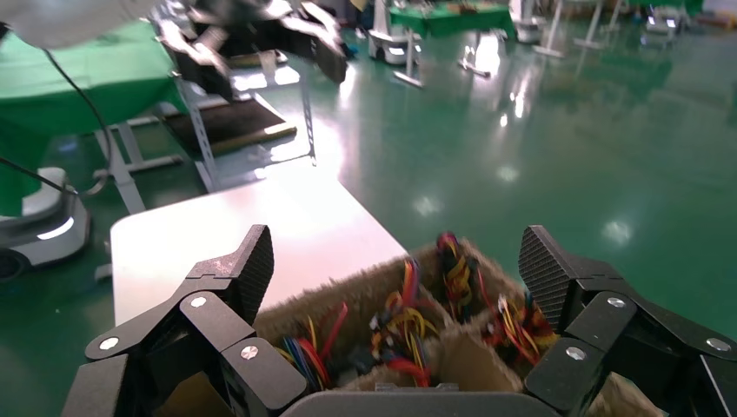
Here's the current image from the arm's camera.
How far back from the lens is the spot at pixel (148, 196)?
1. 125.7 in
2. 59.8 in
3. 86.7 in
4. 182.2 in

3

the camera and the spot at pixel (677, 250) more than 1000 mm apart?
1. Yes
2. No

1

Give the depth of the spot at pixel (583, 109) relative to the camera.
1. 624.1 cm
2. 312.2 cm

2

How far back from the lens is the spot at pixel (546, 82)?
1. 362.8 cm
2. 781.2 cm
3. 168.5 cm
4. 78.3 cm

1

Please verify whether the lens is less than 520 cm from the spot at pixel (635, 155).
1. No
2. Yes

2

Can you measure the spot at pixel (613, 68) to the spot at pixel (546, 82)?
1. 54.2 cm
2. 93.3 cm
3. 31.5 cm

2

